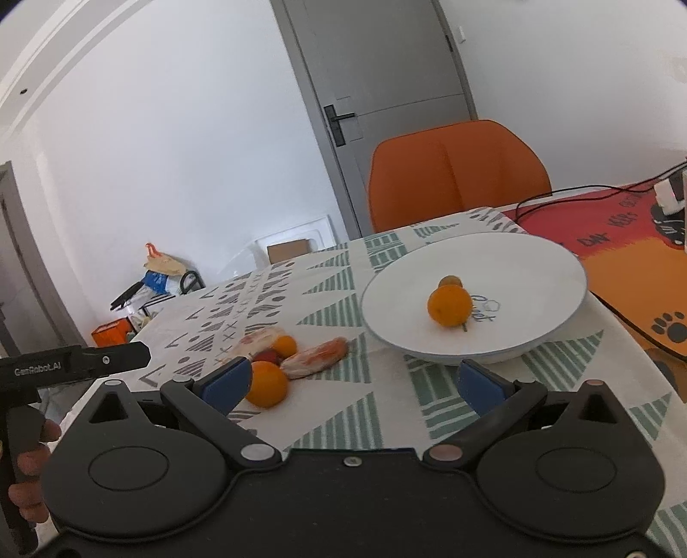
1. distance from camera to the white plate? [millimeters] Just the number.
280
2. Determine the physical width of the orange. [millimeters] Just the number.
38
